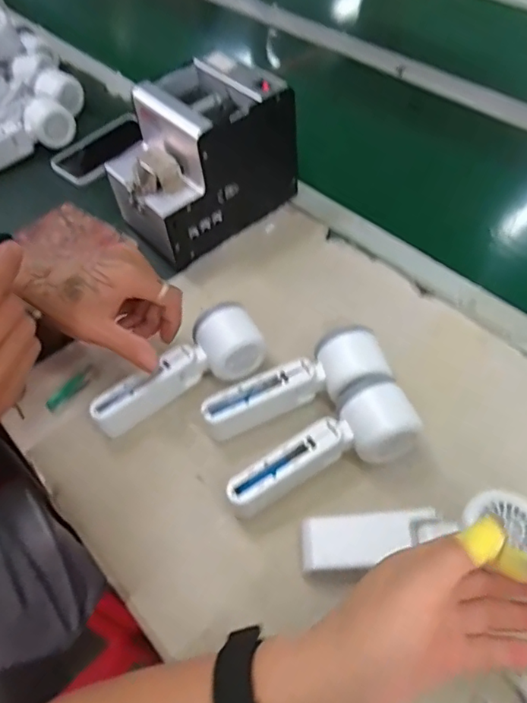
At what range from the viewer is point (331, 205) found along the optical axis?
64.1 cm

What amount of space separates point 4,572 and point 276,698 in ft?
1.296

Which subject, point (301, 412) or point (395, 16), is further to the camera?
point (395, 16)

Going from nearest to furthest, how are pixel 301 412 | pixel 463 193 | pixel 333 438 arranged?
1. pixel 333 438
2. pixel 301 412
3. pixel 463 193

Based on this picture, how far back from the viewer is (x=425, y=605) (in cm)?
26.9

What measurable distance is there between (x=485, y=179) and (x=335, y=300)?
4.053 feet

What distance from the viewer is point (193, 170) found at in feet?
1.827

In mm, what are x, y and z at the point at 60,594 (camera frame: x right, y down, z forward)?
(-209, 250, 553)

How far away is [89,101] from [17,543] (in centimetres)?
60.8

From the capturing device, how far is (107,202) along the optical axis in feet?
2.177

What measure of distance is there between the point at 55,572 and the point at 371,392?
1.231 feet

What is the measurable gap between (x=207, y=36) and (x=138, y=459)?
1792 mm

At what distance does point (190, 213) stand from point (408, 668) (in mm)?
442

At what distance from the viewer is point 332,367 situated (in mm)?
464

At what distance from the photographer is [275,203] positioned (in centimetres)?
63.2

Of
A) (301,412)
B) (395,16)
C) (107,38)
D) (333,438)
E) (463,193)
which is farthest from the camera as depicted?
(107,38)

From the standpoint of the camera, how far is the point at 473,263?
5.806 ft

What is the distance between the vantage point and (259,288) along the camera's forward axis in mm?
578

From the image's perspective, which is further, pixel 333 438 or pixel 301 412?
pixel 301 412

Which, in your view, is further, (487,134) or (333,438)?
(487,134)

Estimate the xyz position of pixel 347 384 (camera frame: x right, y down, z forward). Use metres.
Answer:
(0.071, 0.028, 0.452)

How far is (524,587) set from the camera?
305mm

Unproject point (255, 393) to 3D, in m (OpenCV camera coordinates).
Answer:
(-0.007, 0.036, 0.460)
